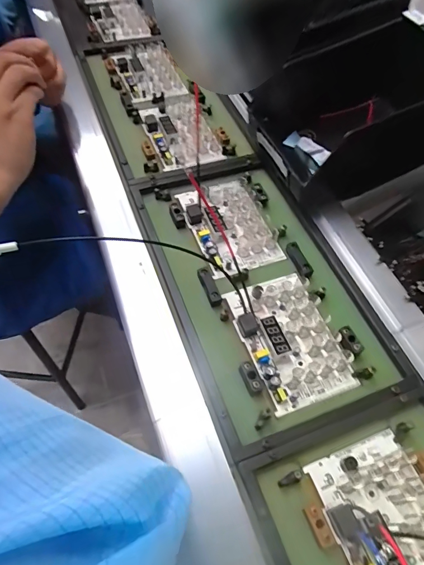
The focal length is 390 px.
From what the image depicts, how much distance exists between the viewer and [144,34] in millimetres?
700

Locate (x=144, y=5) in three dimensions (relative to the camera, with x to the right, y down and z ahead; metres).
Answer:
(-0.126, -0.513, 0.732)

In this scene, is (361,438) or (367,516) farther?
(361,438)

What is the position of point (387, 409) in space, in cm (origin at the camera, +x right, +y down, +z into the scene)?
(16.0, 11.6, 36.0)

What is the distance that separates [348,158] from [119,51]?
452 mm

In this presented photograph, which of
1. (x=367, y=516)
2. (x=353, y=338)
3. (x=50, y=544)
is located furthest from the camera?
(x=353, y=338)

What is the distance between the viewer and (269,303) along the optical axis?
1.379ft

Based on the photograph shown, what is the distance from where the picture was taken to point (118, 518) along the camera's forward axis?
0.136 meters

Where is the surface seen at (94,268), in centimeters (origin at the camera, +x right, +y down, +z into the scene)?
(-19.4, -2.3, 65.0)

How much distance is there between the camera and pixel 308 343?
0.399 metres

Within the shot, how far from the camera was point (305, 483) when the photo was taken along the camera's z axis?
32.9 centimetres

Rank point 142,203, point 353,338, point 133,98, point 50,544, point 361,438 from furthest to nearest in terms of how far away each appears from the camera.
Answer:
1. point 133,98
2. point 142,203
3. point 353,338
4. point 361,438
5. point 50,544

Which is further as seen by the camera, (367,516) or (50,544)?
(367,516)

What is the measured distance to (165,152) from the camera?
0.530 meters

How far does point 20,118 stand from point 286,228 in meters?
0.313

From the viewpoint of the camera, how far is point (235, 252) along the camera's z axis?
1.505ft

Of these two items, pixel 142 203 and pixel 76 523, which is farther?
pixel 142 203

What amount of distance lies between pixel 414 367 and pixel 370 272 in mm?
113

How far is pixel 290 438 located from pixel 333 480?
0.049 metres

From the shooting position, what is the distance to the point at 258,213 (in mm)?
480

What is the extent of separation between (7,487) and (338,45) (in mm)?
554

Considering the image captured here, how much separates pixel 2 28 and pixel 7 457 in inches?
36.49

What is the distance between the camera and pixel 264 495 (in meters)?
0.327
